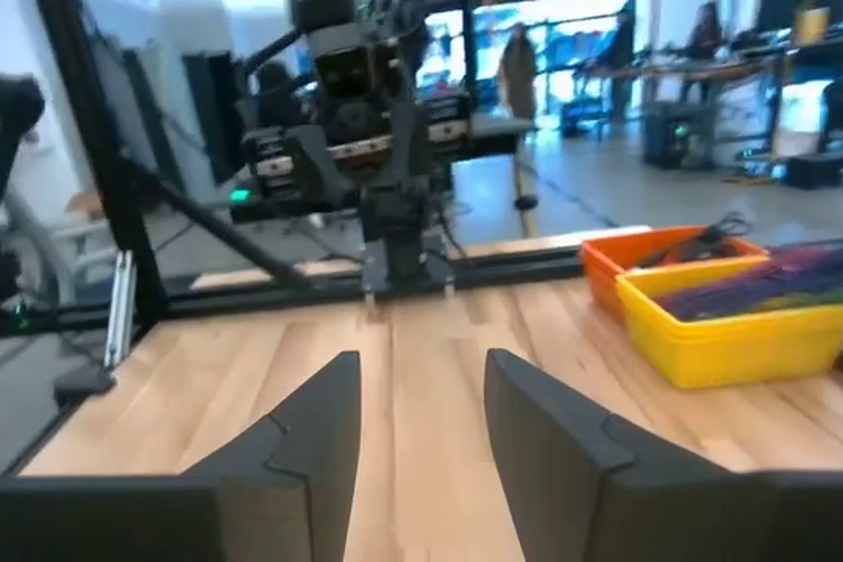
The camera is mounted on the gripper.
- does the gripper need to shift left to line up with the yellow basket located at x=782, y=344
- no
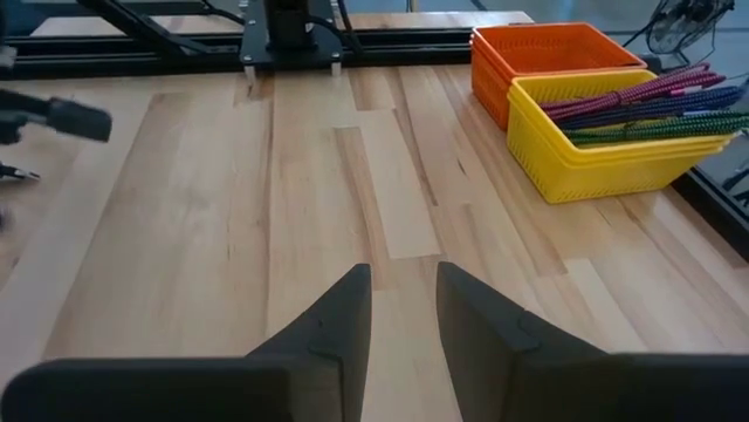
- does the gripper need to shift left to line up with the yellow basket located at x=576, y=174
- no
